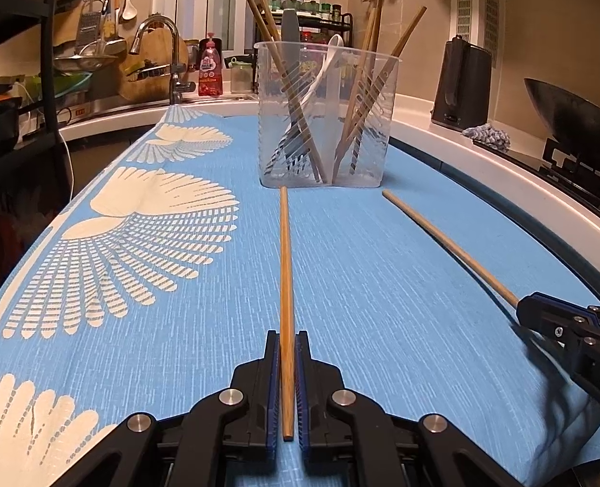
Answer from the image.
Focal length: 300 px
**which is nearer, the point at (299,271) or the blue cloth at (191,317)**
The blue cloth at (191,317)

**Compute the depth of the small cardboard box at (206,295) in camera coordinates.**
Not in the image

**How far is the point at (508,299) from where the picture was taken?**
About 15.9 cm

